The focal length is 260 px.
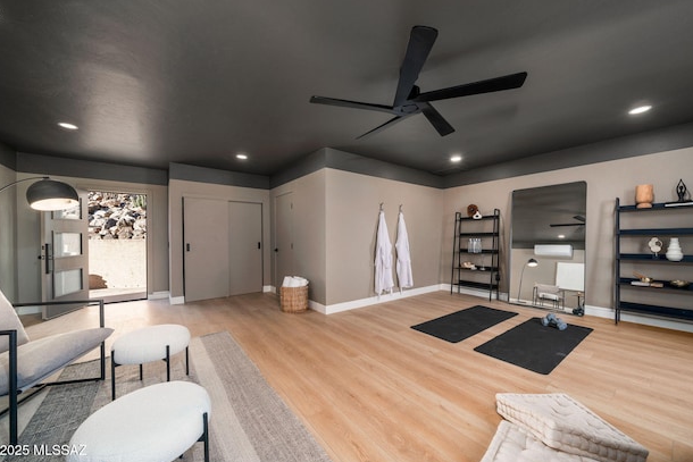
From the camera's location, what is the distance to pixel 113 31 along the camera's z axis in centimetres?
169

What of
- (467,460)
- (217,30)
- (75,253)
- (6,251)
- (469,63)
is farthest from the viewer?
(75,253)

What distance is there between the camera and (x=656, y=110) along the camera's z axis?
2.77 metres

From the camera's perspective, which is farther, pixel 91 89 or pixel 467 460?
pixel 91 89

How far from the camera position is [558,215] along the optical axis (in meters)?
4.08

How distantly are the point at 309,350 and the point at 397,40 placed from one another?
2.83m

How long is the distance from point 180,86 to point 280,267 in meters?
3.67

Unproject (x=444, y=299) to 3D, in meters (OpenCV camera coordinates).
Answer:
(1.84, 1.26, 4.86)

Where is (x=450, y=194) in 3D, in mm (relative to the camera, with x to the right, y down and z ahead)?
(2263, -791, 5649)

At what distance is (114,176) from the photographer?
4798 millimetres

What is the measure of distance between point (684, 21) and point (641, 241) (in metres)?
3.00

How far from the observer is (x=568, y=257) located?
3.97 metres

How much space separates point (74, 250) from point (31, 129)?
6.95 feet

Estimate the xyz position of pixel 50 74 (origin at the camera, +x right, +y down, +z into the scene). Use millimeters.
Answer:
(-2367, -1258, 2145)

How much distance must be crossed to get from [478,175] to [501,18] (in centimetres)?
392

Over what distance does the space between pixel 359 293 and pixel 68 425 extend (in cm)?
331

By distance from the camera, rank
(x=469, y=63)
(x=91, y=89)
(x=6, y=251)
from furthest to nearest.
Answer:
1. (x=6, y=251)
2. (x=91, y=89)
3. (x=469, y=63)

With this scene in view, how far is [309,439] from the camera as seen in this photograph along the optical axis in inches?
61.0

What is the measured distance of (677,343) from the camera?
9.16ft

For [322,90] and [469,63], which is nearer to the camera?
[469,63]

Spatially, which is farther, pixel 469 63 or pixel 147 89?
pixel 147 89

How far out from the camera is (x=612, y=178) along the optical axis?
3.62 meters

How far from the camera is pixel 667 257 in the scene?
10.2 ft
